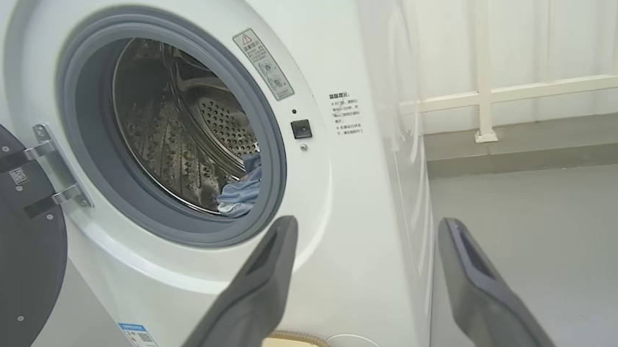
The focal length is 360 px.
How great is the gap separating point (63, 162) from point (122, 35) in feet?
0.793

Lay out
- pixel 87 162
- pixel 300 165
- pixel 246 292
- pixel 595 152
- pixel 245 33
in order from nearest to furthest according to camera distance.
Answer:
pixel 246 292, pixel 245 33, pixel 300 165, pixel 87 162, pixel 595 152

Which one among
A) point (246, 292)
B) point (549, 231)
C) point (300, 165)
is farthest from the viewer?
point (549, 231)

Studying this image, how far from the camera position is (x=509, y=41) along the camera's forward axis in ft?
3.197

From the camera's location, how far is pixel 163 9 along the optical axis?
40.0cm

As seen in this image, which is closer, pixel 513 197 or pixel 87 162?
pixel 87 162

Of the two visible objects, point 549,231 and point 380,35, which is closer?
point 380,35

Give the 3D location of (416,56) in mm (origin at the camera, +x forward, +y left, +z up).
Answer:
(1060, -332, 364)

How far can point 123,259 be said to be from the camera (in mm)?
610

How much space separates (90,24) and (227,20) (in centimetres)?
18.1

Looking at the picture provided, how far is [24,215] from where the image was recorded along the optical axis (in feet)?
1.724

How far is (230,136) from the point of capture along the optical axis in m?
0.815

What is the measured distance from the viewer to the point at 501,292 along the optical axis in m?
0.068

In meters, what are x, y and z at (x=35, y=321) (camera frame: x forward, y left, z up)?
(0.543, 0.389, -0.211)

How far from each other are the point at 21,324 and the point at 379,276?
0.502 metres

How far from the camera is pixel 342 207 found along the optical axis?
426mm

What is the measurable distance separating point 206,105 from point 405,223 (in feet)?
1.725

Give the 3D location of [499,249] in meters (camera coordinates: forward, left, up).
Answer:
(0.761, -0.432, -0.175)

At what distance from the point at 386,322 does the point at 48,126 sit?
55.2 centimetres

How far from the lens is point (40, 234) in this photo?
21.34 inches

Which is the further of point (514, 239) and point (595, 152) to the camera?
point (595, 152)

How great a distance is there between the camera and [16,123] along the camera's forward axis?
0.535 metres

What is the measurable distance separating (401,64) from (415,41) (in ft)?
1.985
